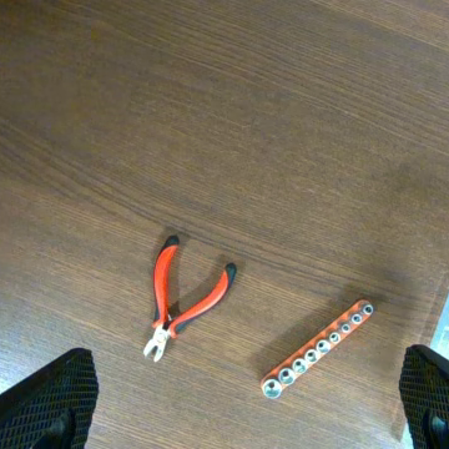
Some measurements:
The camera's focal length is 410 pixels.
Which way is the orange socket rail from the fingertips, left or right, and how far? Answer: Right by 62 mm.
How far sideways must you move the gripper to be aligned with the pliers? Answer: Left by 74 mm.
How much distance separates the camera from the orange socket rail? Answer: 361 mm.
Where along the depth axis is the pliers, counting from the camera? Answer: 359 mm.
